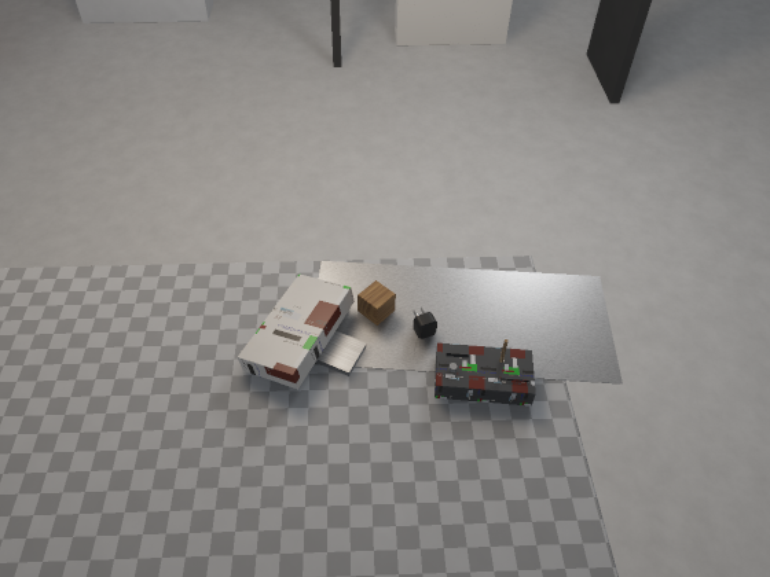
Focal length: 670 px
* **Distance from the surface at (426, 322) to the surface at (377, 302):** 8.0 cm
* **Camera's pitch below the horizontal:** 50°
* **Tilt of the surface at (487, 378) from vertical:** 90°
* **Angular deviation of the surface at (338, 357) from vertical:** 90°
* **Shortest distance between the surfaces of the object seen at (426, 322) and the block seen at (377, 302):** 3.2 cm
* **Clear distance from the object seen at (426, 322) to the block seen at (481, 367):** 3.2 cm
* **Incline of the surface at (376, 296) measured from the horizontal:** 1°
